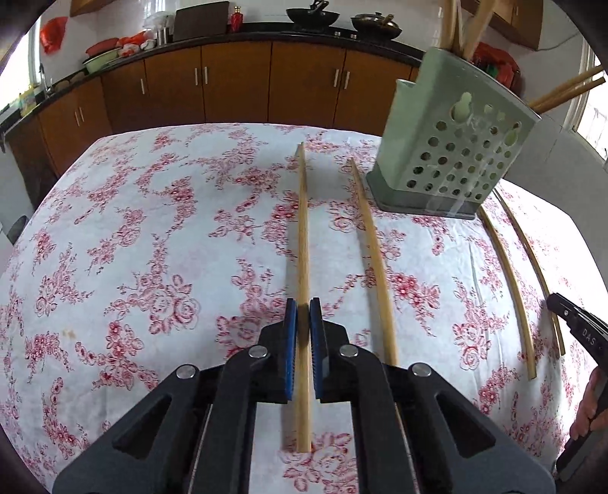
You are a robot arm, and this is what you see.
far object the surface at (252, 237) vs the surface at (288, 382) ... surface at (252, 237)
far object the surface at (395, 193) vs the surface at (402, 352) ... surface at (395, 193)
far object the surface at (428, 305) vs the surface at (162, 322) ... surface at (428, 305)
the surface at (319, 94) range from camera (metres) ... 1.05
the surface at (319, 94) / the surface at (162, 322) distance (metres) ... 1.28
